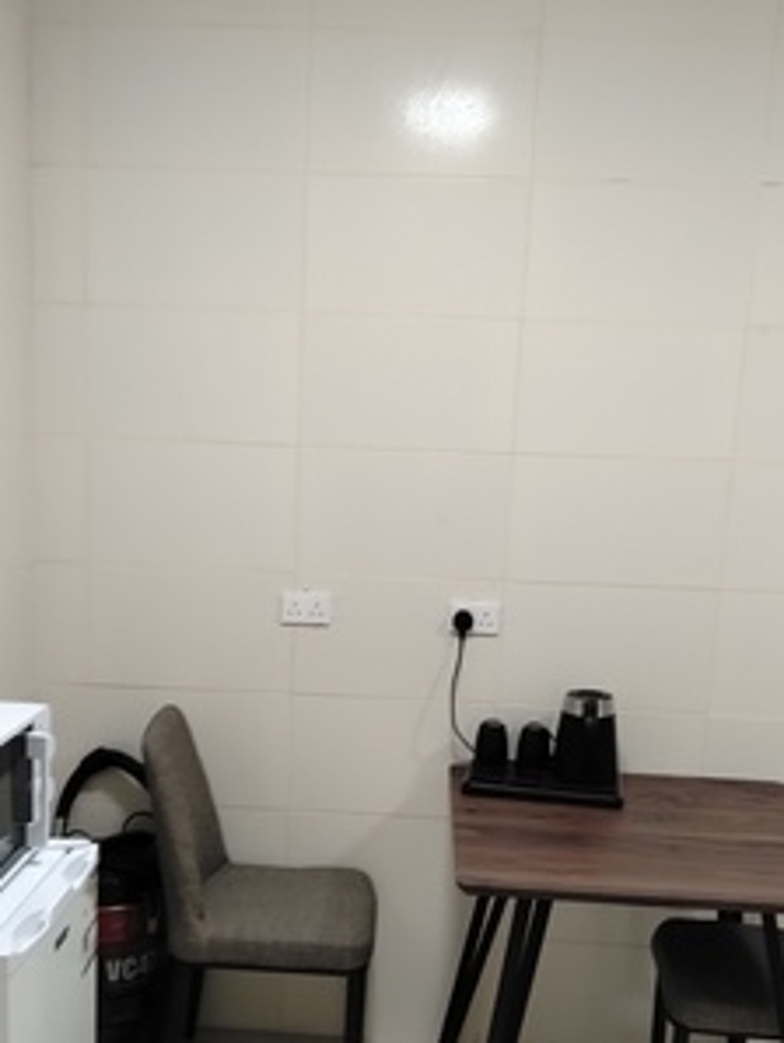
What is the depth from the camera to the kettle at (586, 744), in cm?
280.5
